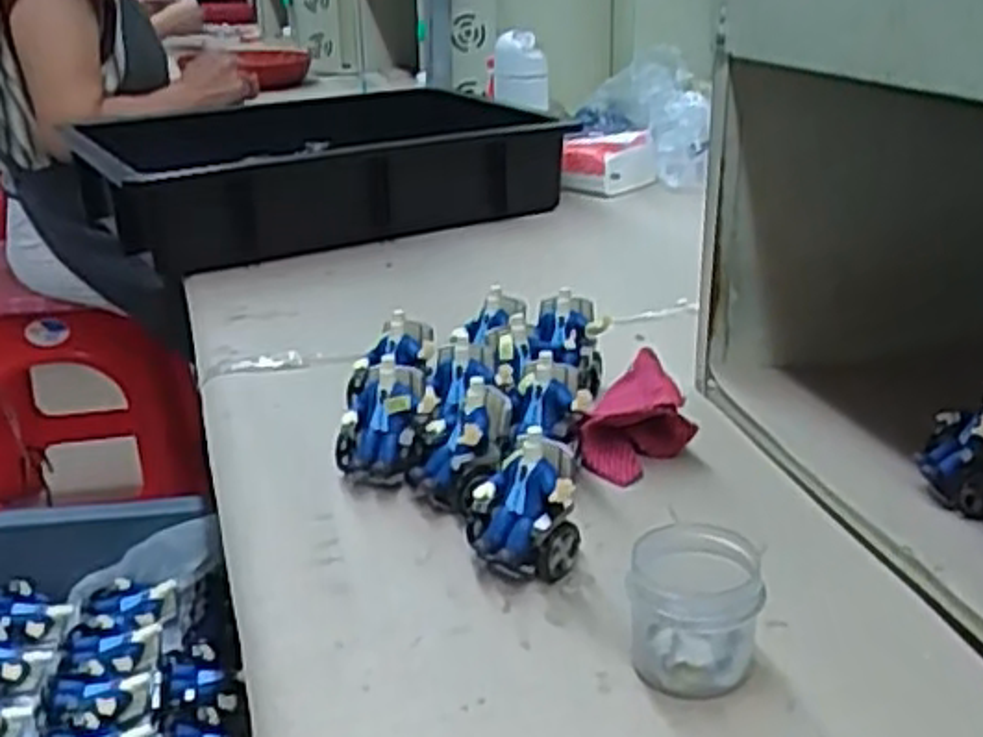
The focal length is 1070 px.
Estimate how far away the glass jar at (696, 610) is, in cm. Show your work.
Endpoints: (696, 523), (696, 698)
Real size: about 6.9 cm
Size in the image = 698 - 523 = 175 px
Depth = focal length * real size / size in the image = 1070 * 6.9 / 175 = 42.2 cm
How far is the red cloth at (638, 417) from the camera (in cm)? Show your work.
Endpoints: (672, 378), (592, 472)
Real size: about 6.9 cm
Size in the image = sqrt((672 - 592)^2 + (472 - 378)^2) = 123 px
Depth = focal length * real size / size in the image = 1070 * 6.9 / 123 = 60.0 cm
